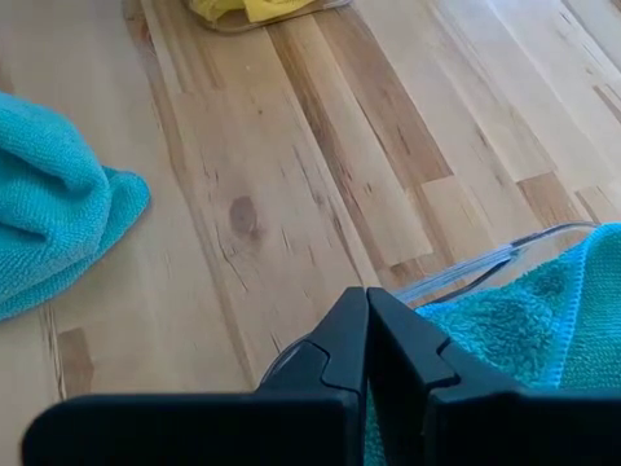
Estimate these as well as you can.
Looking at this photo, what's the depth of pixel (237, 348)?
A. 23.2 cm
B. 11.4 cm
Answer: A.
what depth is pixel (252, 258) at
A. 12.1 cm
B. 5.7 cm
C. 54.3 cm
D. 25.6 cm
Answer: D.
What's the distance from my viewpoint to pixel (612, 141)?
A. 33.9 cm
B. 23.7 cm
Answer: A.
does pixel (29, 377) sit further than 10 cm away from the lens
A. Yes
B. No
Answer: A.
